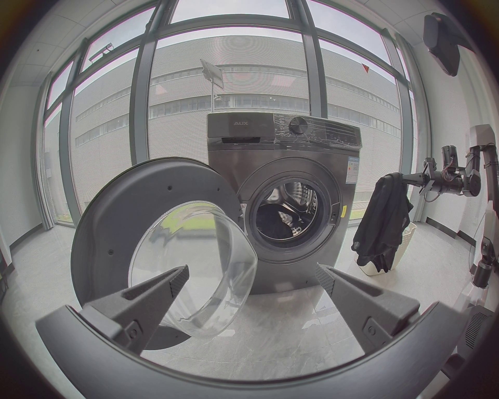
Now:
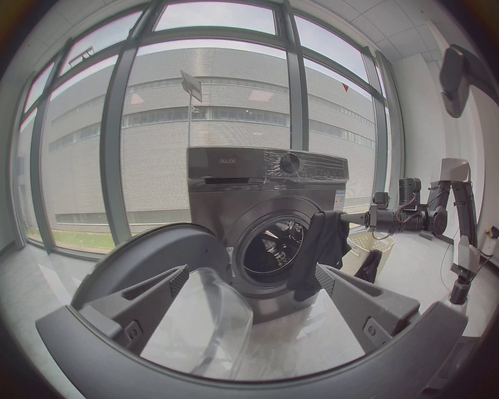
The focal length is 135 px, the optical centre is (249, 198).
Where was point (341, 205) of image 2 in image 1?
[354, 173]
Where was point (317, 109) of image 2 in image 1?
[337, 93]
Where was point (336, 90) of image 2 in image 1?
[357, 72]
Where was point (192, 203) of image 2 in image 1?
[211, 160]
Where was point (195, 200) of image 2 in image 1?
[213, 158]
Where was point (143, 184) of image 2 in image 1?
hidden
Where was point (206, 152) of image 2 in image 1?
[222, 115]
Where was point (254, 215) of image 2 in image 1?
[266, 173]
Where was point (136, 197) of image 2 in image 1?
hidden
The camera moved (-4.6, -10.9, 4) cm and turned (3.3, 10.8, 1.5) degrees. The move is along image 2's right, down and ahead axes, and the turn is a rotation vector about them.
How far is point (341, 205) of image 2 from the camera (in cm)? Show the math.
In image 1: (354, 173)
Lens distortion: too large to triangulate
Estimated depth ≈ 49.4 cm
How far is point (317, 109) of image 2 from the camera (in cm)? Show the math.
In image 1: (337, 93)
Lens distortion: too large to triangulate
Estimated depth ≈ 103.7 cm
